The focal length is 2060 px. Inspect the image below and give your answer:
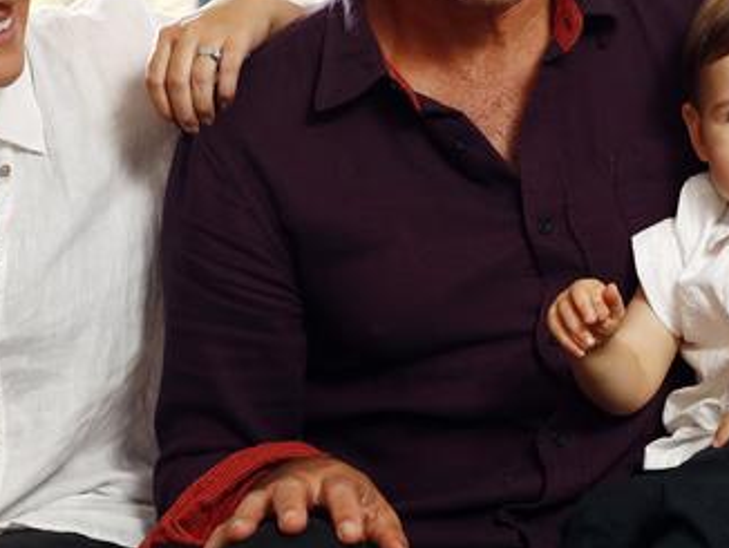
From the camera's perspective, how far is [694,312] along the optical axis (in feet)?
6.17

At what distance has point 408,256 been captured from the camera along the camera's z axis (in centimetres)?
193

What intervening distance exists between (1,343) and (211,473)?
0.28m

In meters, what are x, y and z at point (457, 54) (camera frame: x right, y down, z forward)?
(0.09, -0.22, 2.03)

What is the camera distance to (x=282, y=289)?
1.96m

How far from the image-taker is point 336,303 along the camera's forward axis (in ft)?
6.37

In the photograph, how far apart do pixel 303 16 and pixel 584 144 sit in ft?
1.14

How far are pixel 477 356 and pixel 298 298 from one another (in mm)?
182

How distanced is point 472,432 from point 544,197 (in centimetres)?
23

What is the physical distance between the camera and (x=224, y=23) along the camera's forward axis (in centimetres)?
204

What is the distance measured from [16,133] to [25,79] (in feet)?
0.22

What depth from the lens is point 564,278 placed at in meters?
1.92

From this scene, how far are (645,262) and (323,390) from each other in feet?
1.08

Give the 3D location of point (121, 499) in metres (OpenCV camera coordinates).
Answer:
(-0.24, 0.22, 2.02)

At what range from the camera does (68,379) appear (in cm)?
201

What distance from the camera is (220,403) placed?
1.91 meters

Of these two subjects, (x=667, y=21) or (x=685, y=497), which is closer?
(x=685, y=497)

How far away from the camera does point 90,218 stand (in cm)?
204

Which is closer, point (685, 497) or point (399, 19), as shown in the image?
point (685, 497)

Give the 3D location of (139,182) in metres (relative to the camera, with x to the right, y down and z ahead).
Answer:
(-0.23, -0.09, 2.08)
